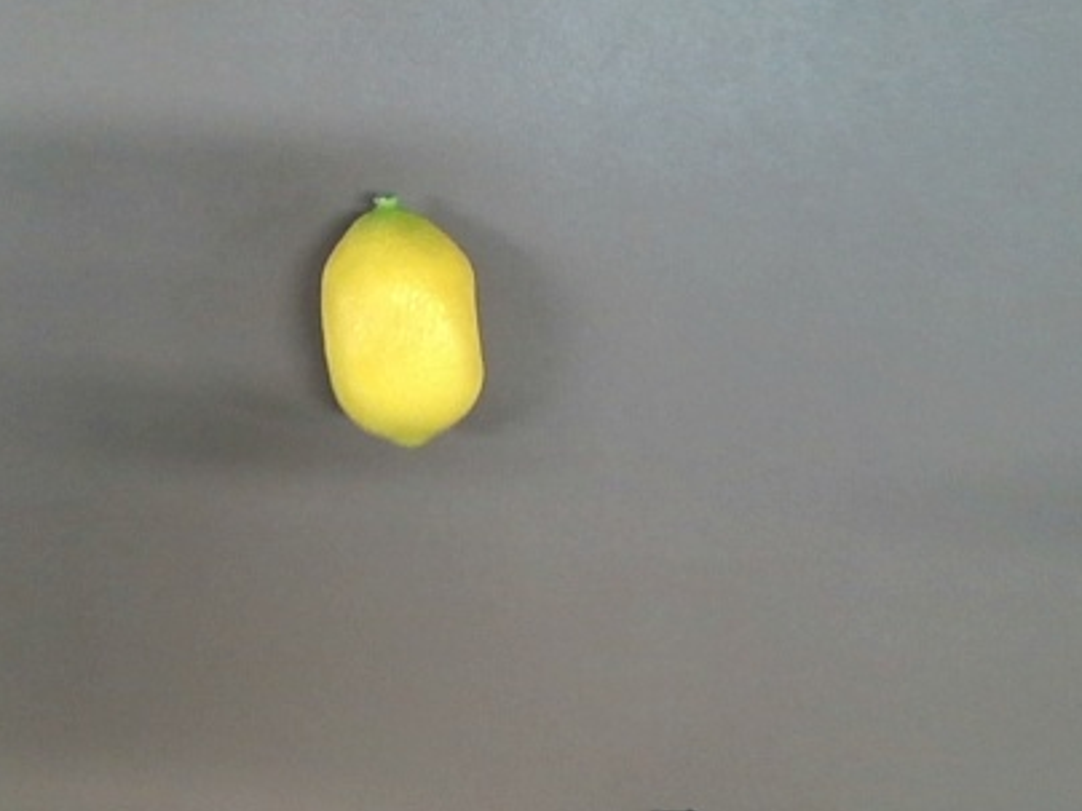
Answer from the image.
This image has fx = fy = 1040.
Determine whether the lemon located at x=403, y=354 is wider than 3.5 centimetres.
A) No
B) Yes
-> B
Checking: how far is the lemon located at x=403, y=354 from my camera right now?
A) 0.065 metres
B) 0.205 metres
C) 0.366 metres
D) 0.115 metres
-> C
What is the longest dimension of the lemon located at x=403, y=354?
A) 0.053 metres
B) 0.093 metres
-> B
